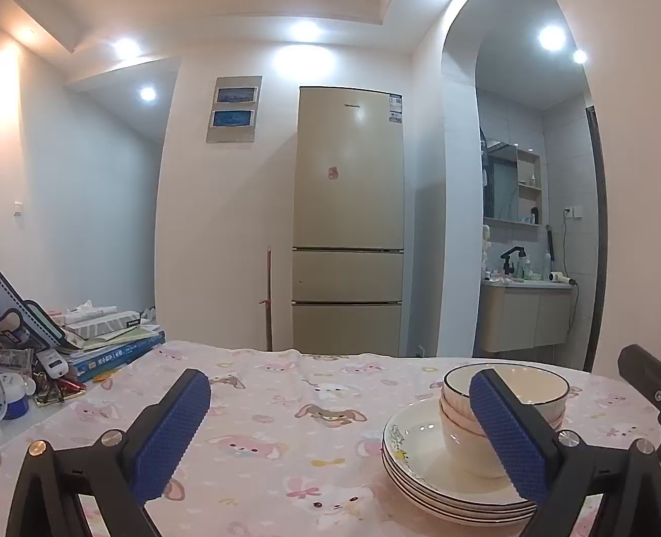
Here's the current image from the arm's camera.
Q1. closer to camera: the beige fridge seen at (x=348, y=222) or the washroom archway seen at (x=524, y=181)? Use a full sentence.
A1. Between the beige fridge seen at (x=348, y=222) and the washroom archway seen at (x=524, y=181), the lens is nearest to the beige fridge.

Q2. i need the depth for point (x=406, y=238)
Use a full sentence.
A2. The depth of point (x=406, y=238) is 6.6 ft.

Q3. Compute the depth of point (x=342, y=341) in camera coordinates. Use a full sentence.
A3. Seen from the camera, point (x=342, y=341) lies at a depth of 4.7 ft.

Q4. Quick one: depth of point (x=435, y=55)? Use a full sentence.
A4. Seen from the camera, point (x=435, y=55) lies at a depth of 5.0 ft.

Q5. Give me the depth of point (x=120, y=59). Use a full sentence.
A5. Point (x=120, y=59) has a depth from the camera of 5.5 ft.

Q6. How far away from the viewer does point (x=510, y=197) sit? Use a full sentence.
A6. Point (x=510, y=197) has a depth from the camera of 6.5 ft.

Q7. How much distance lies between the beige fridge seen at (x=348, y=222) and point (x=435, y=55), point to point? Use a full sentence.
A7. The 3D distance between the beige fridge seen at (x=348, y=222) and point (x=435, y=55) comes to 4.1 ft.

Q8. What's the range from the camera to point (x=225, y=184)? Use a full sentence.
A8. The depth at point (x=225, y=184) is 6.0 ft.

